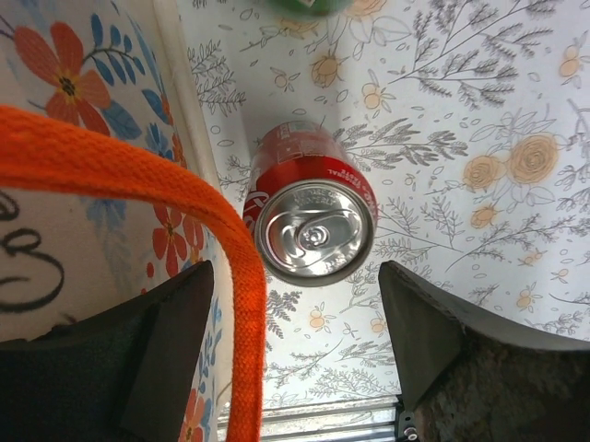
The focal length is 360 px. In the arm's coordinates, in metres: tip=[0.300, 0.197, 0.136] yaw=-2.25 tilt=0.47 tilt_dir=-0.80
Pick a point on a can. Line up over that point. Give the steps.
Can: pixel (310, 206)
Where the gripper would land: (294, 253)
Gap right in the image ≈ 0.007 m
Gap up in the image ≈ 0.022 m
Image right, in the arm's axes = (cos(yaw), sin(yaw)) = (cos(-2.25), sin(-2.25)) = (-0.628, -0.778)
Image up, in the arm's axes = (-sin(yaw), cos(yaw)) = (0.778, -0.628)
Move = gap right · image right + gap up · image up = 0.007 · (-0.628, -0.778) + 0.022 · (0.778, -0.628) = (0.013, -0.019) m
Goal = tip + move = (0.300, 0.197) + (0.013, -0.019) = (0.313, 0.178) m
Distance to move = √(0.013² + (-0.019)²) = 0.023 m
Already lined up (within 0.02 m)? 0.023 ≥ 0.02, so no
